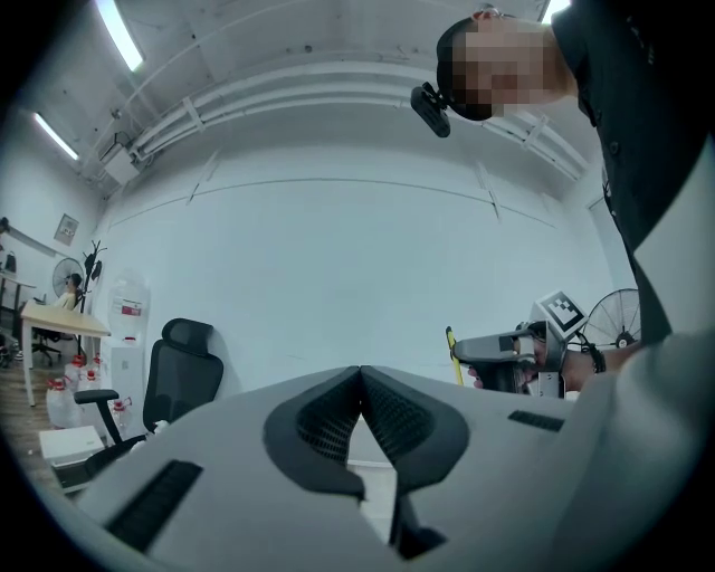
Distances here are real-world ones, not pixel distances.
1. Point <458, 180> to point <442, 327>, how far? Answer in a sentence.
It comes to 43.5 inches.
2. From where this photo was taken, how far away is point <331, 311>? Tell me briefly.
About 31.3 inches from the camera.
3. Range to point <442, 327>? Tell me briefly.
30.5 inches from the camera.
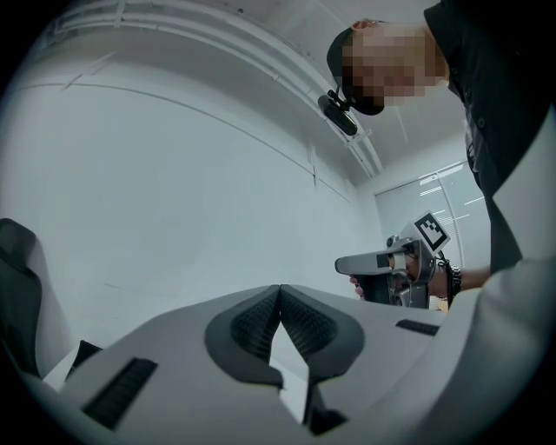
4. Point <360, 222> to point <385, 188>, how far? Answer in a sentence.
It comes to 27.8 inches.
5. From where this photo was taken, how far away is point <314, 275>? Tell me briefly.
About 37.4 inches from the camera.
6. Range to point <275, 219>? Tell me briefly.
33.6 inches from the camera.
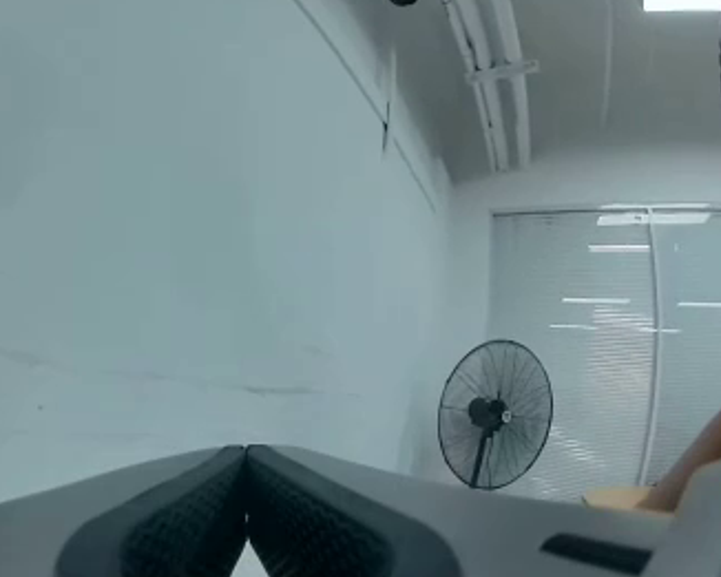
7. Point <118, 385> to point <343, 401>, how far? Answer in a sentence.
It comes to 30.6 inches.
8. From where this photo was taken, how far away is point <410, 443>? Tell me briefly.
About 72.7 inches from the camera.
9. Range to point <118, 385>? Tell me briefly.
15.9 inches from the camera.
